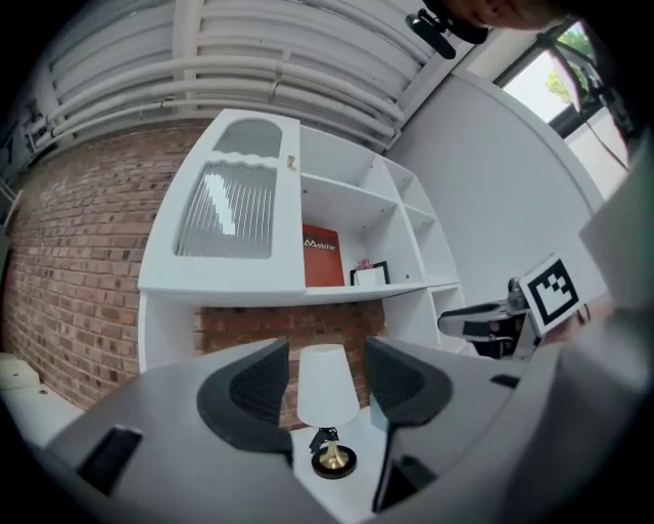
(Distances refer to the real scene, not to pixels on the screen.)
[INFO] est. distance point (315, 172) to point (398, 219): 47.0 cm
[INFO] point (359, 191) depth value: 48.4 cm
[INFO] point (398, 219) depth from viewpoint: 55.3 cm
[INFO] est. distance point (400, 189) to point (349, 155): 41.7 cm
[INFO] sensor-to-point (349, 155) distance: 65.0 cm
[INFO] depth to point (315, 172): 71.9 cm
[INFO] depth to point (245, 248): 26.3 cm
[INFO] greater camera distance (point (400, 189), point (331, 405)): point (400, 189)
